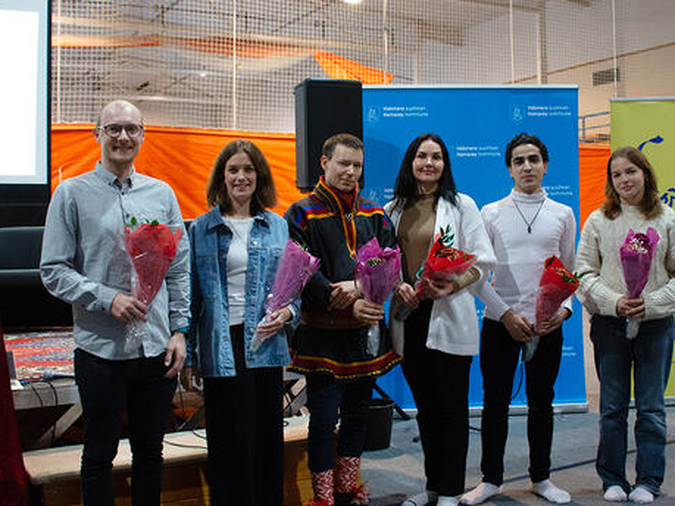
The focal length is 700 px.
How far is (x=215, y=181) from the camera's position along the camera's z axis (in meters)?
2.41

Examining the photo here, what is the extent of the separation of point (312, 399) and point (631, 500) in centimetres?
143

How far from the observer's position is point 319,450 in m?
2.51

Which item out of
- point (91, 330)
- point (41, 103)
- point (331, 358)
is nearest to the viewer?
point (91, 330)

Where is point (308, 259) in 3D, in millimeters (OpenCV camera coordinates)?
(-99, 22, 2323)

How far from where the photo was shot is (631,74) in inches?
497

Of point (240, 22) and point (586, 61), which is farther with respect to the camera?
point (586, 61)

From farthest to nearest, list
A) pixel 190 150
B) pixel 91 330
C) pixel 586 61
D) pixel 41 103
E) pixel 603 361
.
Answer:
pixel 586 61 > pixel 190 150 > pixel 41 103 > pixel 603 361 > pixel 91 330

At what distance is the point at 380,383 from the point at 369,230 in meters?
2.08

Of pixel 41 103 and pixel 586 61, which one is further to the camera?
pixel 586 61

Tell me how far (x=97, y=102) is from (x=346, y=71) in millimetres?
2685

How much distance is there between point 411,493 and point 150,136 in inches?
187

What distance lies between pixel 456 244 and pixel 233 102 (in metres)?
4.92

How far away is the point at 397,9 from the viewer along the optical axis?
8.25 m

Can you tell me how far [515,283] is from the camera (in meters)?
2.92

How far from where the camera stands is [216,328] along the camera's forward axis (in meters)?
2.28

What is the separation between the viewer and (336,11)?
312 inches

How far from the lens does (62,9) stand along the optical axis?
6385 millimetres

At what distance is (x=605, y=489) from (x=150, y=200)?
2202 mm

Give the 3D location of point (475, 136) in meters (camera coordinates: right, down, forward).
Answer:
(0.89, -0.75, 4.61)

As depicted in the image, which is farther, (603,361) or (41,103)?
(41,103)

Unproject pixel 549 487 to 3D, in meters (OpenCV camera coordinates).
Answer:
(0.87, 0.97, 2.94)

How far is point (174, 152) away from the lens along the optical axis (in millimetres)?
6838
